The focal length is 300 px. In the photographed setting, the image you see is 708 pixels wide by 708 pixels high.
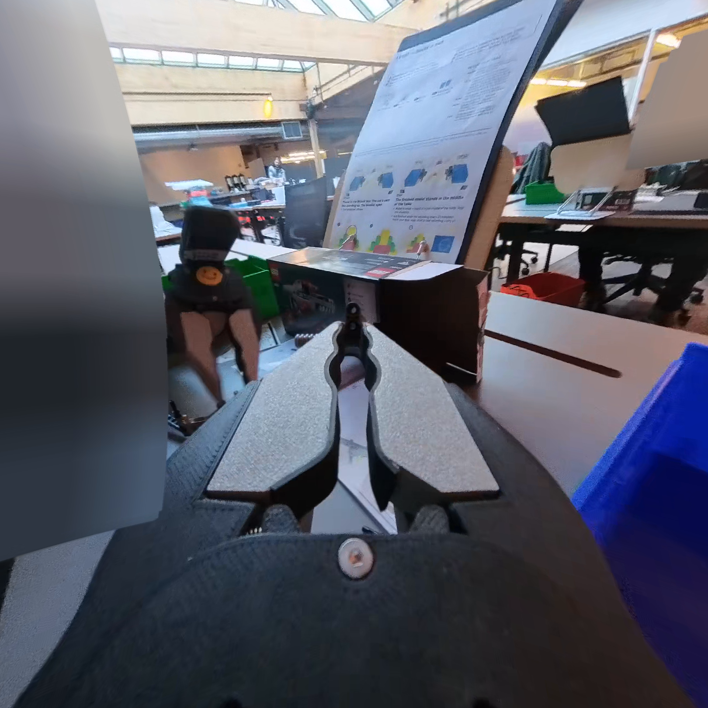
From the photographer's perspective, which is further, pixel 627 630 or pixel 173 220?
pixel 173 220

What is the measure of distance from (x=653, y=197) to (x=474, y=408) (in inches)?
82.10

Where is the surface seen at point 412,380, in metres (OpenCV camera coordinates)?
(0.019, 0.009, 0.096)

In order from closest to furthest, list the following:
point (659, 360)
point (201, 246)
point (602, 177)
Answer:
point (201, 246) → point (659, 360) → point (602, 177)

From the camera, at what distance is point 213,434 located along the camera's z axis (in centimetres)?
7.7

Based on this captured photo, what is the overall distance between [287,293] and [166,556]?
0.471 meters

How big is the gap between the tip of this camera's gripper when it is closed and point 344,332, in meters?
0.020

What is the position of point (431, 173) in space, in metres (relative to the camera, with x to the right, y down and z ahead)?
(0.115, -0.269, 0.442)

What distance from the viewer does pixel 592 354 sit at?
397mm

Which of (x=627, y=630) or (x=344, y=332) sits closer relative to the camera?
(x=627, y=630)

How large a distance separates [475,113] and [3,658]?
697 mm

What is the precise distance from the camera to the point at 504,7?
428mm

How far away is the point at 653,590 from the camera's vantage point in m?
0.184

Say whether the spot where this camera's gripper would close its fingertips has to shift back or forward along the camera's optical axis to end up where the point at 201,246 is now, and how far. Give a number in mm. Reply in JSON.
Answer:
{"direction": "forward", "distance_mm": 140}

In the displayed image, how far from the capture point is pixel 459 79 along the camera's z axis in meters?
0.443

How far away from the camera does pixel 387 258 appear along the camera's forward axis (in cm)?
40.6

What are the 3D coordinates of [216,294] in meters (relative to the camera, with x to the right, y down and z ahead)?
(-0.148, -0.064, 0.319)

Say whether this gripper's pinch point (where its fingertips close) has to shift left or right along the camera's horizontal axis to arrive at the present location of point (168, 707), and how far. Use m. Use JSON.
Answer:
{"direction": "left", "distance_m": 0.022}

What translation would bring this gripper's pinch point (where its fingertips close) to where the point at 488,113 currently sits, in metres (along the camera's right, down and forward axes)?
(0.179, -0.306, 0.242)

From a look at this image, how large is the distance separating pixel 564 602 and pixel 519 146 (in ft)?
16.927

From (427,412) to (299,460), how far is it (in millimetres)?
38

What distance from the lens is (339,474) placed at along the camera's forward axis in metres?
0.284

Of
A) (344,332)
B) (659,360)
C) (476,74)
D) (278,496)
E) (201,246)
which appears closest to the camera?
(278,496)

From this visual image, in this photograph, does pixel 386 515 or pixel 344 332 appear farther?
pixel 386 515

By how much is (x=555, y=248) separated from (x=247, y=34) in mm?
5188

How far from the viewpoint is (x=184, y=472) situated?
0.220ft

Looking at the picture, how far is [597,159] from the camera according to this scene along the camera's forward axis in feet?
4.093
